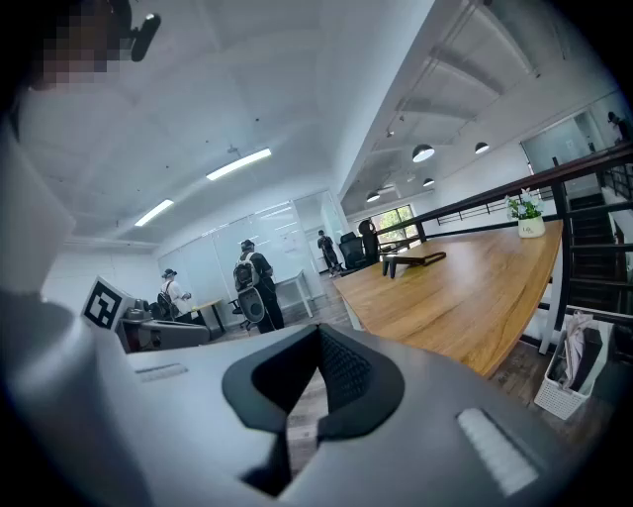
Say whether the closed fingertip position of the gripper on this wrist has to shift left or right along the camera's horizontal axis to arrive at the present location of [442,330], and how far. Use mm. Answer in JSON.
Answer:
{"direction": "right", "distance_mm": 263}

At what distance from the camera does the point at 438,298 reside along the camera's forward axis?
0.359 metres

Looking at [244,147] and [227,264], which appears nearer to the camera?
[244,147]

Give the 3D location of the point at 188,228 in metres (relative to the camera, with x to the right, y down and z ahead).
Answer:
(-3.670, -0.620, 3.336)

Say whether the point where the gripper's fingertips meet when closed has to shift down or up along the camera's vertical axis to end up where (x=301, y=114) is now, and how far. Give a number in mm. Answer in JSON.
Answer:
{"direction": "up", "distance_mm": 2633}

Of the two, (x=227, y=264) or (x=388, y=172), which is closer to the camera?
(x=227, y=264)

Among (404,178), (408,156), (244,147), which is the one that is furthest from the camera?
(404,178)

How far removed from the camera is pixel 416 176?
5.406 meters

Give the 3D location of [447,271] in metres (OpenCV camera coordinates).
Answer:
(0.490, 0.082, 0.483)

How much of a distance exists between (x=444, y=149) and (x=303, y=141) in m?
5.309

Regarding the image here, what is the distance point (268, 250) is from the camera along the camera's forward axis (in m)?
3.485

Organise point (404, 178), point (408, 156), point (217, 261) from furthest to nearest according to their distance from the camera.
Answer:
1. point (404, 178)
2. point (408, 156)
3. point (217, 261)

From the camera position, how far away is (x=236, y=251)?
3.441 meters

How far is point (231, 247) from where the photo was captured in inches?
135.30

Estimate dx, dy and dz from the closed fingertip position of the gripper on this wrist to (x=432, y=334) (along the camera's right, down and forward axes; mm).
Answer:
(242, 124, 146)

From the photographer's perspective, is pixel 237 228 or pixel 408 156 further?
pixel 408 156

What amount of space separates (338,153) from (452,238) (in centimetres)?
265.7

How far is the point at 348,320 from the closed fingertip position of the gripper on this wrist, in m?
2.075

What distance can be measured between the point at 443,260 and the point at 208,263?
4.526 metres

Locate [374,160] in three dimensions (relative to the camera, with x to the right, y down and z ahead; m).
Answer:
(1.832, -3.117, 4.622)

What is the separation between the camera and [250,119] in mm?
2081

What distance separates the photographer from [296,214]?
353.7cm

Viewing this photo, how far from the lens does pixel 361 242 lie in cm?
303.0

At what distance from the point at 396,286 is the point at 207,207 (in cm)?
453.8

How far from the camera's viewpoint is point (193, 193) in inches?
124.95

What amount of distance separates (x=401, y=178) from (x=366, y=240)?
17.678ft

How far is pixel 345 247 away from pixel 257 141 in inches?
116.37
